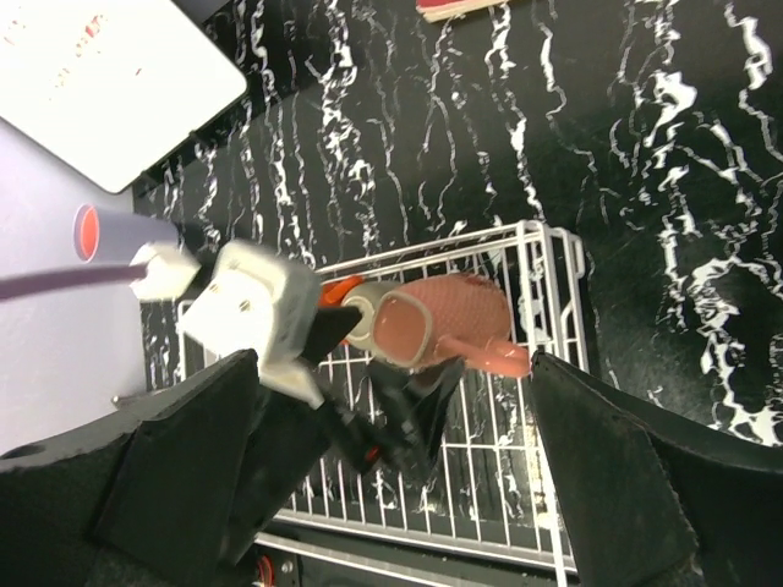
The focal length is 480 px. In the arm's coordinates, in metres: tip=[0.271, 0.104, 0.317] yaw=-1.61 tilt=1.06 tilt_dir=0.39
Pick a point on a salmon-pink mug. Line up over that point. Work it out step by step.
Salmon-pink mug: pixel (460, 312)
Where the gripper would land: (616, 334)
Offset right in the image ≈ -0.078 m
Offset up in the image ≈ 0.019 m
Image right, in the arm's axes = (cos(yaw), sin(yaw)) = (cos(-1.61), sin(-1.61)) = (-0.039, -0.999)
Image up, in the arm's axes = (-sin(yaw), cos(yaw)) = (0.999, -0.039)
Move = offset right · image right + offset up · image up = -0.078 · (-0.039, -0.999) + 0.019 · (0.999, -0.039) = (0.022, 0.077) m
Target = tip + move = (0.271, 0.104) + (0.022, 0.077) = (0.293, 0.181) m
Length of the move = √(0.022² + 0.077²) = 0.080 m
Already lined up (within 0.02 m)? 0.080 ≥ 0.02, so no
